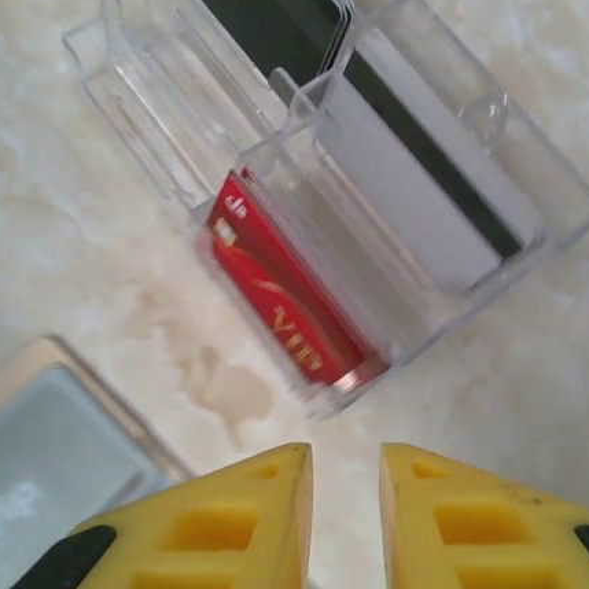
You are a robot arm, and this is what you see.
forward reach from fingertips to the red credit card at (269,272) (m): 0.12
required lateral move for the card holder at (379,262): right
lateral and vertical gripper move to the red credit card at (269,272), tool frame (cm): 3 left / 2 down
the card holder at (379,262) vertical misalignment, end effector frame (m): 0.04 down
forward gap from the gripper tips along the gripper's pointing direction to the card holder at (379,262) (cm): 16
